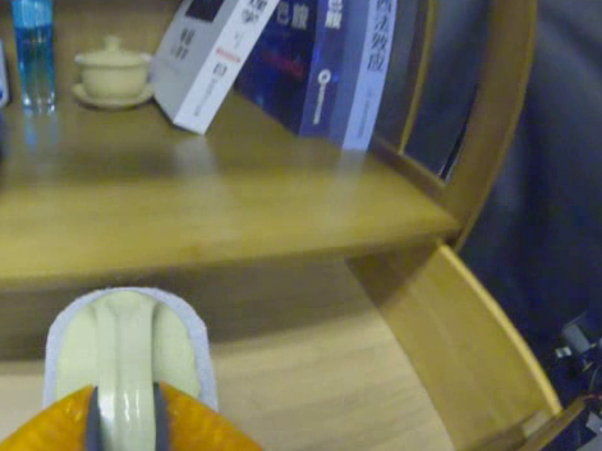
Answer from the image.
the spot at (263, 392) to the spot at (35, 257) depth separation - 10.3 centimeters.
the spot at (166, 261) camera depth - 21.1 centimeters.
the spot at (116, 27) distance from viewpoint - 40.6 centimeters.
the spot at (427, 311) camera distance - 34.1 centimeters.
the spot at (116, 27) → the spot at (166, 261) length - 37.3 centimeters.
